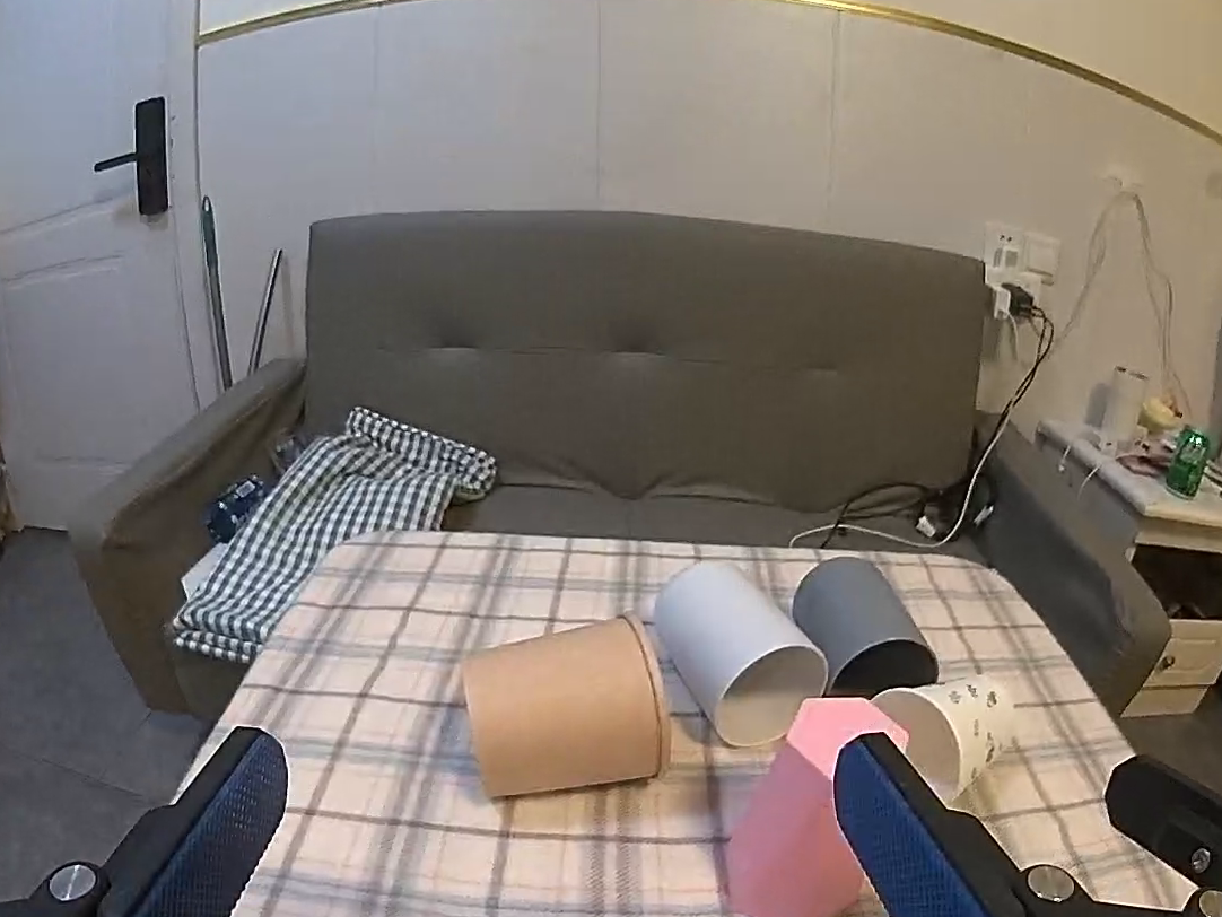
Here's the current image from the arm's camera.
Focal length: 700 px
Prompt: the tan cup at [568, 708] how wide
Tell me briefly.
Response: About 0.088 m.

